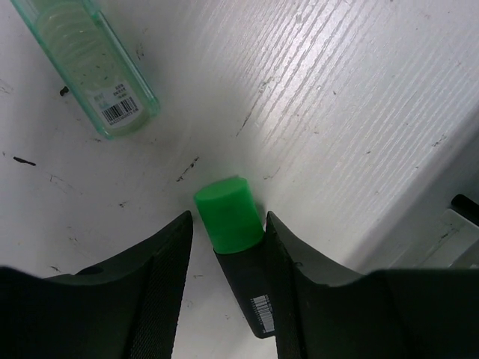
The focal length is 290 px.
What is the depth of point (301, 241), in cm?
10.3
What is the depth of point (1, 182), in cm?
13.3
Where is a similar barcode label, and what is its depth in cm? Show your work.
Pixel: (127, 108)
Edge pixels: (105, 119), (135, 103)
Apparent size = √((135 - 105)² + (119 - 103)²) = 34 px
True size ≈ 1.3 cm
Depth = focal length × true size / apparent size = 290 × 1.3 / 34 = 11.1 cm
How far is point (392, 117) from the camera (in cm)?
13.7
